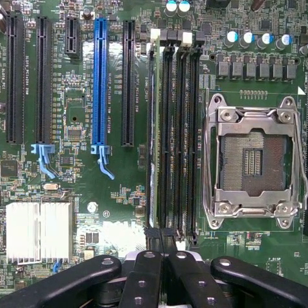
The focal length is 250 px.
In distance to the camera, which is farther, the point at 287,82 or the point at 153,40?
the point at 287,82

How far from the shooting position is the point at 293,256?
20.0cm

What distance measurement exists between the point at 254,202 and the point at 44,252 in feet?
0.521

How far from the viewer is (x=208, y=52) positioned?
193 mm

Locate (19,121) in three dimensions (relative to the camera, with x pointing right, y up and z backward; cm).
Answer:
(-9.8, 2.3, -18.1)

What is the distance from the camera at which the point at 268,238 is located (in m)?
0.198

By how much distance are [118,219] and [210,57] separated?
142 millimetres

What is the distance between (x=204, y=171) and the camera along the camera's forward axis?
0.629 feet

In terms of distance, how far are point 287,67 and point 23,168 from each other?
0.212 meters

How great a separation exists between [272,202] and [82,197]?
0.144 metres

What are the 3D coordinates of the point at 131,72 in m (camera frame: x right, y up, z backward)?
(-0.017, 0.060, -0.187)

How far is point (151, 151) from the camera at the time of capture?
0.186 m

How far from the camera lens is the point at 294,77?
0.192m

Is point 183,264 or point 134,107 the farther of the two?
point 134,107

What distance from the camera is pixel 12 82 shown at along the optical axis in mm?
179

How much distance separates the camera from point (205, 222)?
0.636 ft

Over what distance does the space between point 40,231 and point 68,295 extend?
110mm

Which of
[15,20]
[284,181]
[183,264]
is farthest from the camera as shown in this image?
[284,181]

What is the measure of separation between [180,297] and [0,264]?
161 mm

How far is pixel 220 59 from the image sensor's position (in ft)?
0.634

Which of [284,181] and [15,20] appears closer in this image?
[15,20]

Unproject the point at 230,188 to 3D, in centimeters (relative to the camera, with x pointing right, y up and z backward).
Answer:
(5.8, -2.7, -19.2)

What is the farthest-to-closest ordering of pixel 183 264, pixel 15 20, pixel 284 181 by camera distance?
pixel 284 181
pixel 15 20
pixel 183 264
